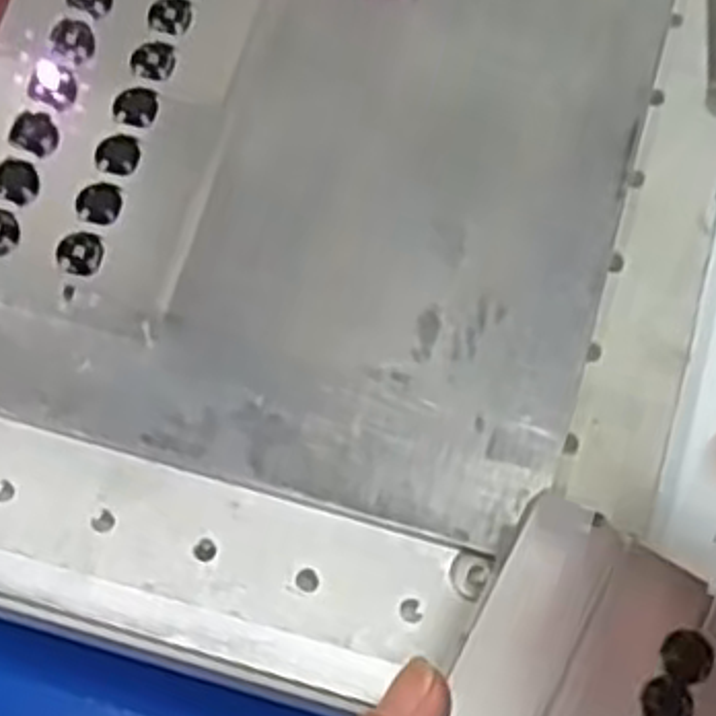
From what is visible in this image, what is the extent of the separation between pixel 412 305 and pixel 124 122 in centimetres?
8.5

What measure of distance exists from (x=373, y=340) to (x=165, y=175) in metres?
0.066

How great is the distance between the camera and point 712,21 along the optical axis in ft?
1.159

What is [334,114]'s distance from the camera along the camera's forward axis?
33.2 cm

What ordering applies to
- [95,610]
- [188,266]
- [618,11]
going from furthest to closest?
[618,11], [188,266], [95,610]

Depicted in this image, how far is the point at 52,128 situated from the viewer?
316 mm

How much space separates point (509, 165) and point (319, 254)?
55mm

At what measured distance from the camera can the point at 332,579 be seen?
286 millimetres

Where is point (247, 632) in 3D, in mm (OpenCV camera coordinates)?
(-25, 63, 281)

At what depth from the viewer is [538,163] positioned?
0.330 meters

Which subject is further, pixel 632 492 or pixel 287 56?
pixel 287 56

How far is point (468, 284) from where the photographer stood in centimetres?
31.5

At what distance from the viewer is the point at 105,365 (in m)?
0.299

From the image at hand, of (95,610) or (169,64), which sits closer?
(95,610)

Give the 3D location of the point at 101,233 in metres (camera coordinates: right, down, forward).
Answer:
(-0.062, -0.030, 0.305)

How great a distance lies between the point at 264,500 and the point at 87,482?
0.042 metres

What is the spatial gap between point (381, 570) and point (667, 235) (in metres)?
0.114

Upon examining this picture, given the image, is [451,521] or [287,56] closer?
[451,521]

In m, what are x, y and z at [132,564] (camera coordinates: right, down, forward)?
(-0.052, 0.048, 0.283)

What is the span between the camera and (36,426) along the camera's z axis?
29.3 cm

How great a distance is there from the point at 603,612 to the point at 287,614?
0.236 feet

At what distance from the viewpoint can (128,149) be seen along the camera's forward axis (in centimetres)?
31.5

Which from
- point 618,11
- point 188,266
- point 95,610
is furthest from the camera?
point 618,11
